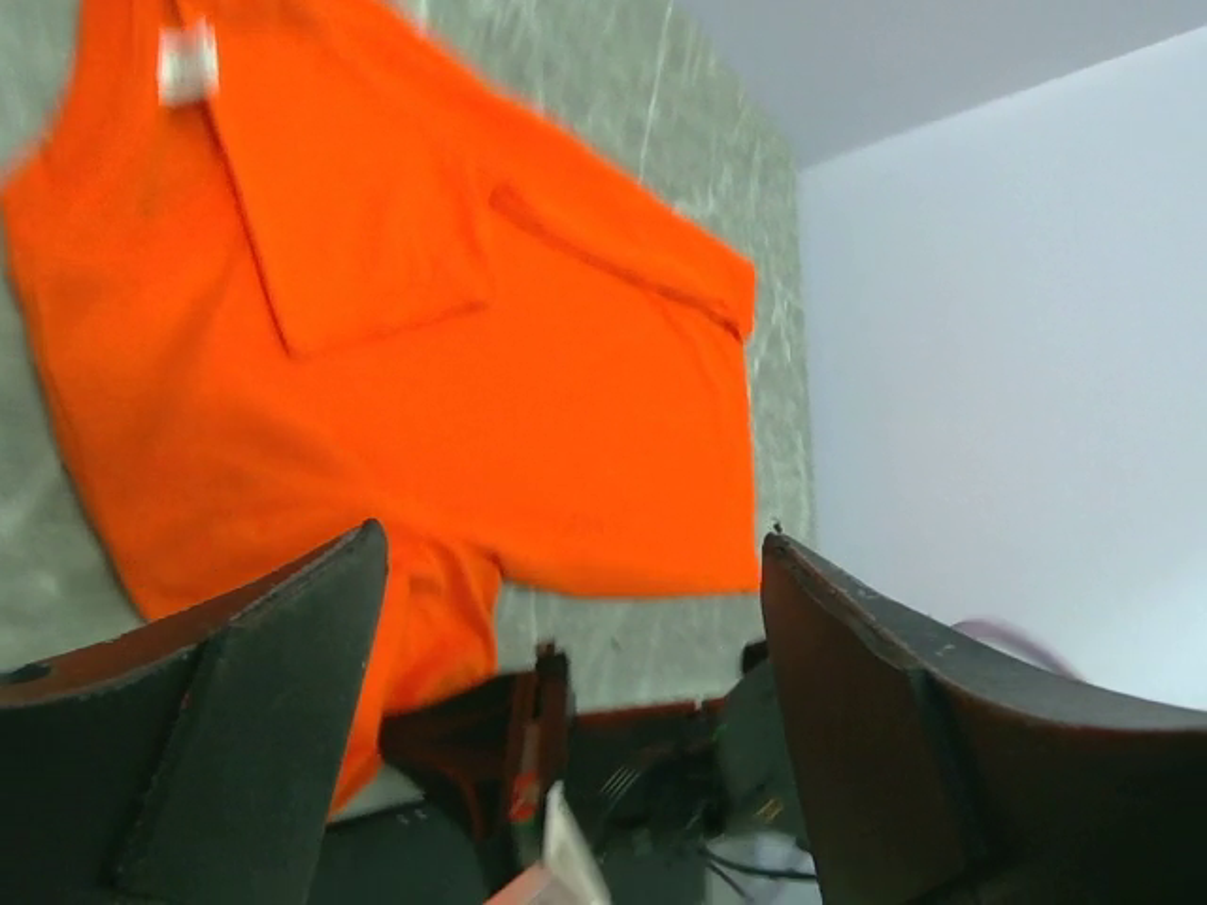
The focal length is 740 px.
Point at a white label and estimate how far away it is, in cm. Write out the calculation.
Pixel: (185, 48)
Endpoints: (159, 63), (217, 63)
Apparent span = 217 - 159 = 58 px
Real span ~ 2.4 cm
Depth = focal length * real span / apparent span = 740 * 2.4 / 58 = 30.6 cm
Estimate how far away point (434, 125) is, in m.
0.434
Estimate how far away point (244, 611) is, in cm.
9.6
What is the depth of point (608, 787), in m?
0.279
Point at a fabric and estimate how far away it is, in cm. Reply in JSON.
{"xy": [332, 293], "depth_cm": 36.4}
